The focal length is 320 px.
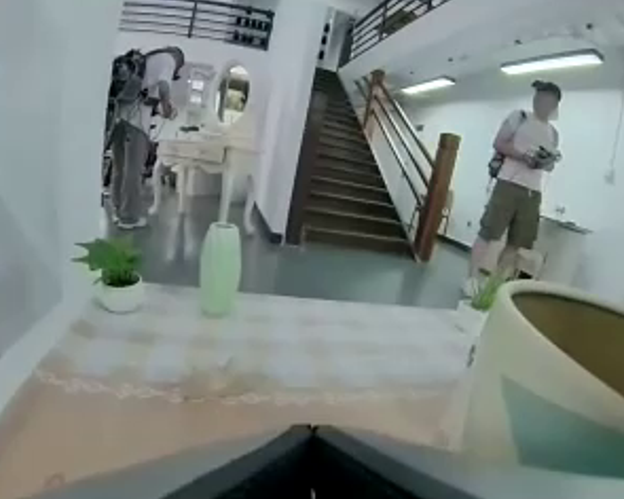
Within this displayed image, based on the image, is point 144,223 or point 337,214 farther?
point 337,214

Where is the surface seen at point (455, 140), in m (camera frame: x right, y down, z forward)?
(1.352, -1.044, 2.821)

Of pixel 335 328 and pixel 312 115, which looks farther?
pixel 312 115

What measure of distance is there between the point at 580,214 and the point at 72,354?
12.033ft

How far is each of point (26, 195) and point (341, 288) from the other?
1.816 m

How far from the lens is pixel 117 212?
2349 millimetres

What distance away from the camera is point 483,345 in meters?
0.114

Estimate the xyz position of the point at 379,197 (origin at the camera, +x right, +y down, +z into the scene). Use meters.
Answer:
(0.786, -0.610, 3.670)

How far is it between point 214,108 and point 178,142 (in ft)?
2.122

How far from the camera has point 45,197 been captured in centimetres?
51.8

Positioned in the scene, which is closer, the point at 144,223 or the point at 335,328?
the point at 335,328

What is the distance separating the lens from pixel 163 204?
3451 millimetres

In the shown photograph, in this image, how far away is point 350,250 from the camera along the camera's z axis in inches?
117.03

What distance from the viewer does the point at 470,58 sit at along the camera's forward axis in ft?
11.986

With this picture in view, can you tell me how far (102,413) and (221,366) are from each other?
12.9 cm

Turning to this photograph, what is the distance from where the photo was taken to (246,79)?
2905 millimetres

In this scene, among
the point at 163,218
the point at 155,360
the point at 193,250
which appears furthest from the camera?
the point at 163,218

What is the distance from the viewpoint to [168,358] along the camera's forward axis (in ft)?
1.038

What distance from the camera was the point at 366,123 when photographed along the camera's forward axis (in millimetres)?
4604

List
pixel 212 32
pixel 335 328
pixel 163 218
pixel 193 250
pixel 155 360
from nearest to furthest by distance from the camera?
pixel 155 360, pixel 335 328, pixel 193 250, pixel 163 218, pixel 212 32

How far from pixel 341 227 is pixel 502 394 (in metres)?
3.083

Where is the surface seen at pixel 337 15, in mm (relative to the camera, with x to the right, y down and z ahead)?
(509, -4686, 5663)

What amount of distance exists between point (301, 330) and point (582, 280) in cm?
328.6
